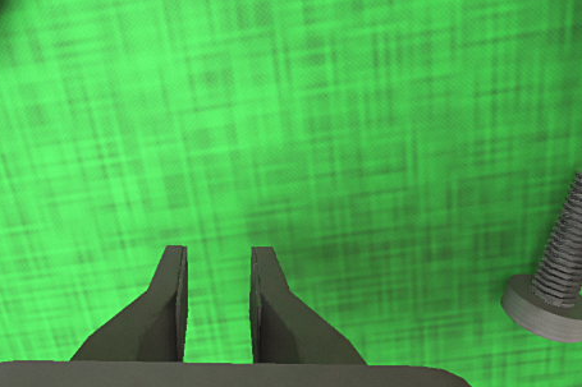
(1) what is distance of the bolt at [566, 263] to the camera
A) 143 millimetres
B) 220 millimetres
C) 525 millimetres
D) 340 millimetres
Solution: A
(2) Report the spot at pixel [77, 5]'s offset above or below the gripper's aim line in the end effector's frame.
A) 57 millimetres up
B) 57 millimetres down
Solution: A
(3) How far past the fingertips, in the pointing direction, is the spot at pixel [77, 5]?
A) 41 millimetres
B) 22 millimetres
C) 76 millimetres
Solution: A
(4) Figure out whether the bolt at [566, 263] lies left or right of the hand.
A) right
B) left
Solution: A
